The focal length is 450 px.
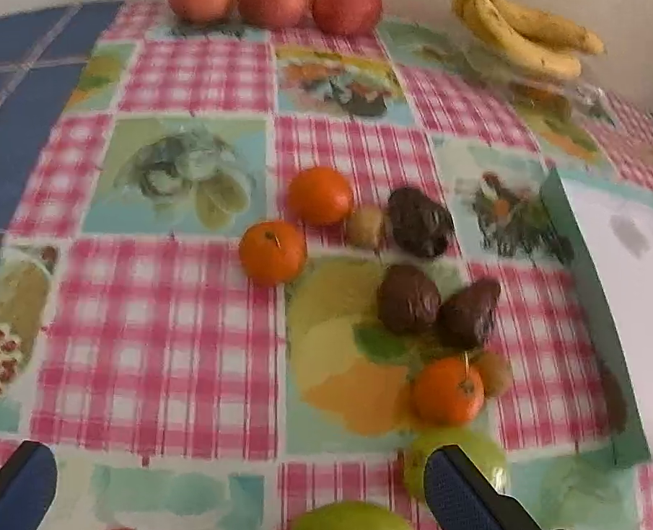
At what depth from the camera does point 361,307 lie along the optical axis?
0.813 ft

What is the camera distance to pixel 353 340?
23.5cm

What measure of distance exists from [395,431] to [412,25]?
493 mm

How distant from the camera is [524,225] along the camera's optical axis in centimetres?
32.3

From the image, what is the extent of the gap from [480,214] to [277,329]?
18.1 cm

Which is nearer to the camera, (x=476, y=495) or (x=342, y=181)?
(x=476, y=495)

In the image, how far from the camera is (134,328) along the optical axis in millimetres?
211

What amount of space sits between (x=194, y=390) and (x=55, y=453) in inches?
3.01

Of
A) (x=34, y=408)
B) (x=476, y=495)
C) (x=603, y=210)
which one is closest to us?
(x=476, y=495)

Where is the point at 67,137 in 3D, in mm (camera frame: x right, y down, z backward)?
(-189, -103, -284)

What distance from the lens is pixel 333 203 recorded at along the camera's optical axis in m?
0.26

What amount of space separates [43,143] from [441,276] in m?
0.30

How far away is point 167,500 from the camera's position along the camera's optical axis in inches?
6.59

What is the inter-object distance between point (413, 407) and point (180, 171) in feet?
0.68

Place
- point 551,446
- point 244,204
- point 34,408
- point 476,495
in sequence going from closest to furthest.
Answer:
1. point 476,495
2. point 34,408
3. point 551,446
4. point 244,204

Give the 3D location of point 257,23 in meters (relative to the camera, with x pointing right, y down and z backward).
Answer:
(-0.061, -0.259, -0.419)

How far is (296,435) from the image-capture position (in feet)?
0.65

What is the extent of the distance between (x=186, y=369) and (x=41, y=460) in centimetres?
12.7

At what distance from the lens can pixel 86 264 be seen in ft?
0.74

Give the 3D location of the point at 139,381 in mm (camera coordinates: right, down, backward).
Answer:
(-90, 57, -196)

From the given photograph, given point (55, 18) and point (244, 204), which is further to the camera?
point (55, 18)

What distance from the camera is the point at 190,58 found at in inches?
14.21

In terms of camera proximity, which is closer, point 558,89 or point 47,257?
point 47,257
